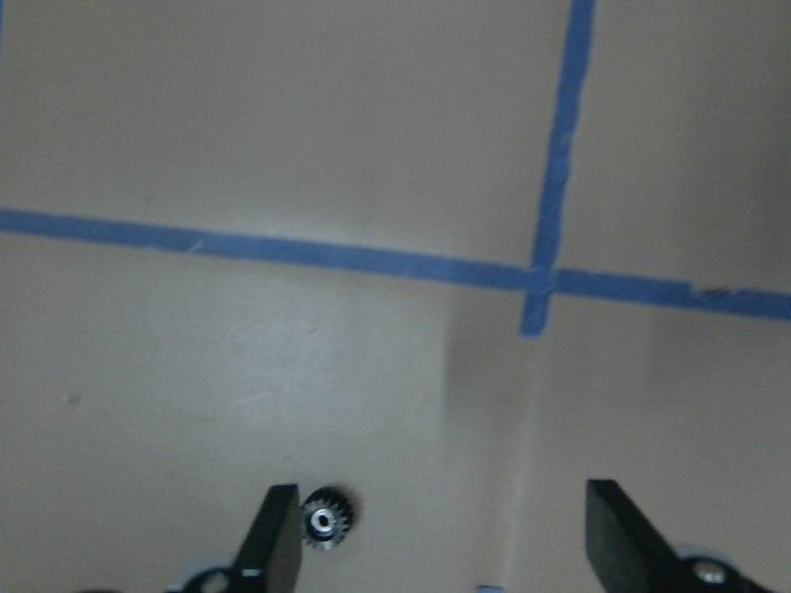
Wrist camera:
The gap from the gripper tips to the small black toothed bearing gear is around 8.8 cm.
